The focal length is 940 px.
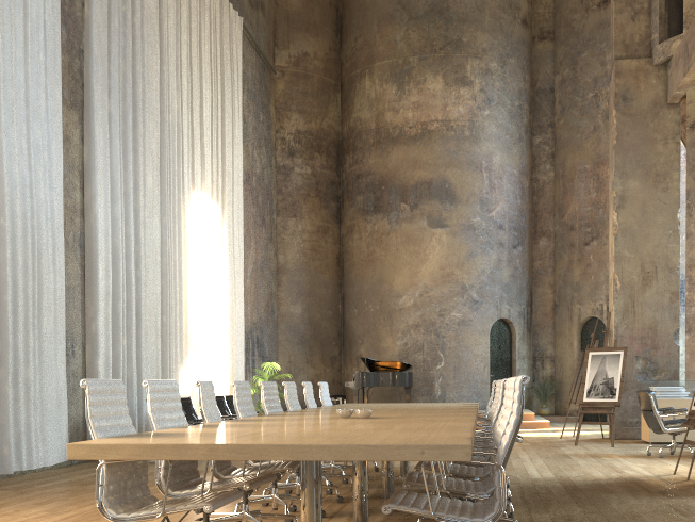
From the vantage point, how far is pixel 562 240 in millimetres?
24352

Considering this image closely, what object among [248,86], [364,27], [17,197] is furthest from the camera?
[364,27]

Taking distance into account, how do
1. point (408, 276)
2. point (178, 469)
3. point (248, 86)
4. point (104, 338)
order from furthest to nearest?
point (408, 276), point (248, 86), point (104, 338), point (178, 469)

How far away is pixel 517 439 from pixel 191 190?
43.4 ft

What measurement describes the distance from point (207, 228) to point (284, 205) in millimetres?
7212

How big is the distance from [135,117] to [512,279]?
12.4 metres

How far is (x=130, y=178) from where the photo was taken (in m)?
13.6

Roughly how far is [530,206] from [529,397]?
4.96 m

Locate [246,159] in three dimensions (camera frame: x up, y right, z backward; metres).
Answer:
(2.20, -2.24, -21.32)

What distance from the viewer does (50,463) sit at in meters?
10.6

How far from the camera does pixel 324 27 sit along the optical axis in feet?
84.2

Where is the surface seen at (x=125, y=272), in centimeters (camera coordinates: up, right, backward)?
(-16, -311, -1320)

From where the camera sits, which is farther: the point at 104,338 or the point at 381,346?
the point at 381,346

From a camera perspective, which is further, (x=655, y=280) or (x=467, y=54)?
(x=467, y=54)

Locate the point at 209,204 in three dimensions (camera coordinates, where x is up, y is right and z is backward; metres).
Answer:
(1.02, -2.55, -17.66)

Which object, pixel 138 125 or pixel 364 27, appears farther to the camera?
pixel 364 27

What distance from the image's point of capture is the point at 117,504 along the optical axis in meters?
4.06

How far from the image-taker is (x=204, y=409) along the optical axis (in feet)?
18.8

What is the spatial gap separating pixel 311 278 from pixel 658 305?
10.4m

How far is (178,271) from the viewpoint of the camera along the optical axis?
618 inches

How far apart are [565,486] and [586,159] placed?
1621 cm

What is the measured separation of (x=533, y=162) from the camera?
82.7ft

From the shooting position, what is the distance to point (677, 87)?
618 inches
